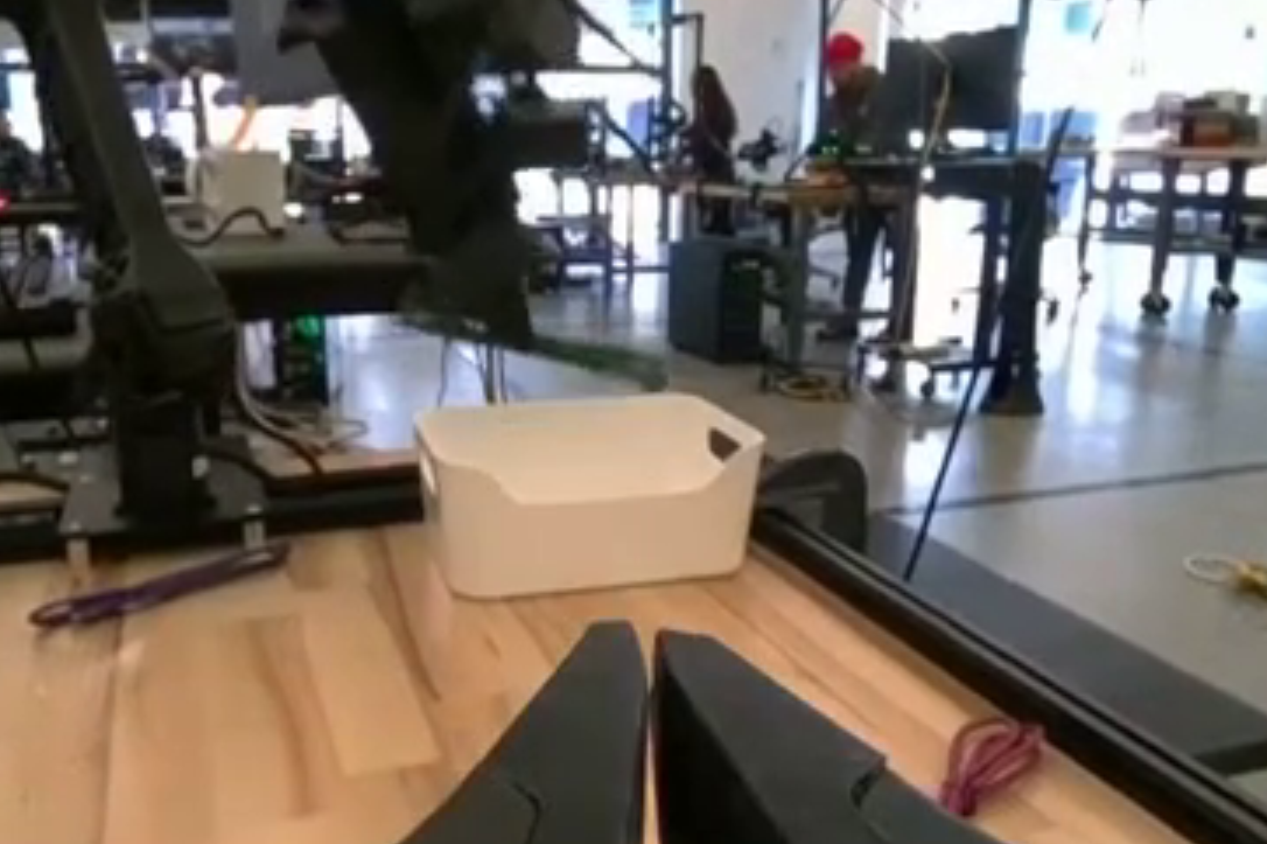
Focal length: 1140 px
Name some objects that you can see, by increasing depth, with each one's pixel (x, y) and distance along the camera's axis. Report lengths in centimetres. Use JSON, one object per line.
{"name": "pink cord bundle", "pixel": [988, 758], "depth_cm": 47.6}
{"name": "purple cord bundle", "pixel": [113, 604], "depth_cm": 62.8}
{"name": "white plastic bin", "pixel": [712, 544], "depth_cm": 67.0}
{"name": "black monitor", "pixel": [953, 82], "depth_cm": 422.8}
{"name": "black computer tower", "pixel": [715, 316], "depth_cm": 486.7}

